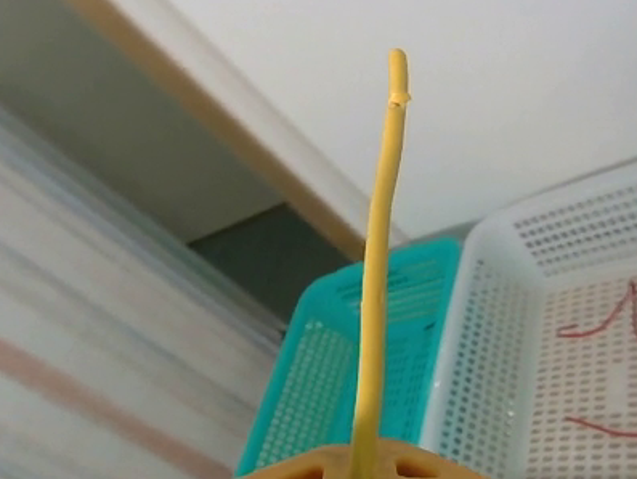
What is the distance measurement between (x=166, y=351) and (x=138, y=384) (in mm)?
65

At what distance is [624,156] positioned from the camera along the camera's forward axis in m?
0.683

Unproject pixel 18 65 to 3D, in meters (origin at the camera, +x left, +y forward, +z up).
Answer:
(1.449, 3.148, 0.843)

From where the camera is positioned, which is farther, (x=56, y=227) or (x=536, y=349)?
(x=56, y=227)

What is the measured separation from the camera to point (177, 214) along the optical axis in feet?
12.731

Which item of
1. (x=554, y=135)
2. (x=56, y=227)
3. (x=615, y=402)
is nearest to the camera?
(x=615, y=402)

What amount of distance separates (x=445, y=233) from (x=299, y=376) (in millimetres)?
286

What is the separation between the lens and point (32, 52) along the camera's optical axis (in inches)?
119.80

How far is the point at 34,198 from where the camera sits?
0.888m

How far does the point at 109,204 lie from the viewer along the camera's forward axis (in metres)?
0.936

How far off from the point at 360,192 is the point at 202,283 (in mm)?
308

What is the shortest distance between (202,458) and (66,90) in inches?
106.35

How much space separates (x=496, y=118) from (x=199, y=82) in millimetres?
365

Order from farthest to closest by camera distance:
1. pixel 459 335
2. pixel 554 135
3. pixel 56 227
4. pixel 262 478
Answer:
pixel 56 227 → pixel 554 135 → pixel 459 335 → pixel 262 478

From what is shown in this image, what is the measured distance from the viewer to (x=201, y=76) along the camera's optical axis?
786 millimetres

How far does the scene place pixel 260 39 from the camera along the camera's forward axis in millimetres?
724

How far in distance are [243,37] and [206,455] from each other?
2.011 ft

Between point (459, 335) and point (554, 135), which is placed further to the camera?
point (554, 135)

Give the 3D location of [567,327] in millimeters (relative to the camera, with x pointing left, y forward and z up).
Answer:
(-261, 646, -92)

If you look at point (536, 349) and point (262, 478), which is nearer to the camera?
point (262, 478)

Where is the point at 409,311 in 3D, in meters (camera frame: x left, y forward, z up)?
(-0.120, 0.822, -0.093)

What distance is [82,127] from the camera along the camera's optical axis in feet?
11.229

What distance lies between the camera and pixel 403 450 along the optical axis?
0.086 m
